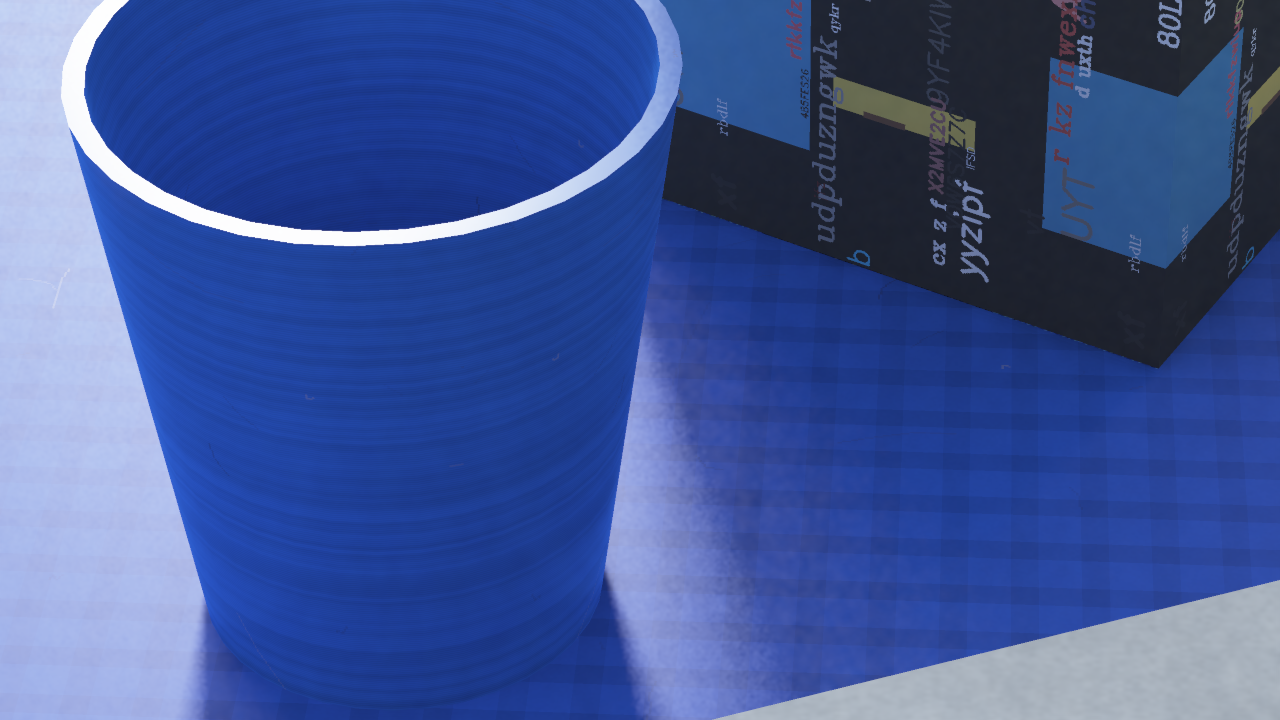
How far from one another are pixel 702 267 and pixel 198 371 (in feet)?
0.455

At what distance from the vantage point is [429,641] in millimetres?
597

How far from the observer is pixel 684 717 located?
1.983ft

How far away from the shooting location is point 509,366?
0.565 metres

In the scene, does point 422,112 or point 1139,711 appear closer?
point 1139,711

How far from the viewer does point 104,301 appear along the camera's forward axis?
2.248 feet

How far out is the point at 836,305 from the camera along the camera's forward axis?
2.235 feet

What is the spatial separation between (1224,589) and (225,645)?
0.144m

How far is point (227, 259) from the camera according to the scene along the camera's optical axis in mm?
550

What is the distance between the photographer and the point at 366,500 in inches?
22.69

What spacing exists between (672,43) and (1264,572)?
123 millimetres

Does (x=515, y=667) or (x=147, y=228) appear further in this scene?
(x=515, y=667)

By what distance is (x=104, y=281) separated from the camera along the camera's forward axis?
0.690 metres

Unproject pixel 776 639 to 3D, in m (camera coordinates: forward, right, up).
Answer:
(0.617, 0.019, -0.040)

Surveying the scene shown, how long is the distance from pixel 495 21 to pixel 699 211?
0.099 m

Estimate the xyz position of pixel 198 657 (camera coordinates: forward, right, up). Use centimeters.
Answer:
(61.6, -6.3, -4.2)

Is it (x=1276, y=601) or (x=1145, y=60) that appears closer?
(x=1276, y=601)
